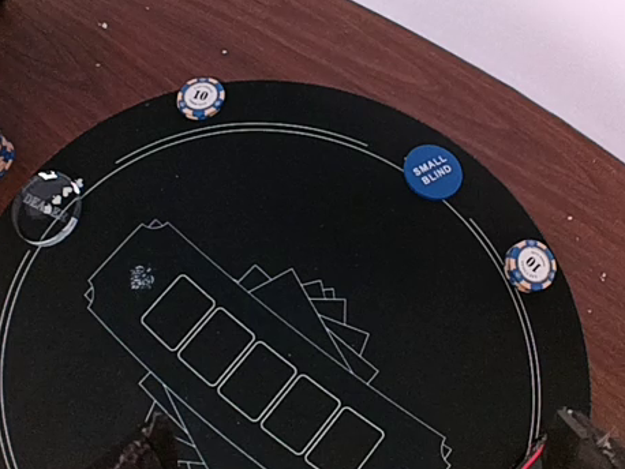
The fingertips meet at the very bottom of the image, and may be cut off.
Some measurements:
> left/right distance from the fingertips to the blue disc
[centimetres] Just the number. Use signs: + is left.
-5.6
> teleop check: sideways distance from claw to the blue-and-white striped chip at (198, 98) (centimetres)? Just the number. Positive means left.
+13.4
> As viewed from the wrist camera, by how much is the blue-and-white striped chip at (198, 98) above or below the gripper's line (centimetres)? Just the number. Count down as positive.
-2.0
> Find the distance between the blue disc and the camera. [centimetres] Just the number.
36.7
